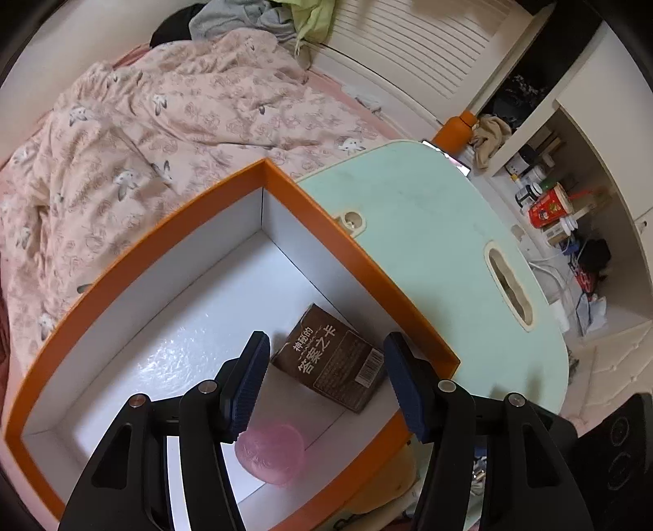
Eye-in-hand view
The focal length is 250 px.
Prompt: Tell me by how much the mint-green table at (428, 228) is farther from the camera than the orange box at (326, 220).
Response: About 102 mm.

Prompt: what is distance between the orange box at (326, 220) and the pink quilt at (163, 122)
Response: About 557 mm.

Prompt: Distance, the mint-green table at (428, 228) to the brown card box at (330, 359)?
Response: About 140 mm.

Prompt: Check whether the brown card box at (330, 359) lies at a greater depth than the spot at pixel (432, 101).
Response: Nope.

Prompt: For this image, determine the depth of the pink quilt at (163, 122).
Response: About 392 mm.

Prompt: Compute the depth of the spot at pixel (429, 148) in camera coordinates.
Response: About 242 mm.

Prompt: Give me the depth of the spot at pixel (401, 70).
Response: About 531 mm.

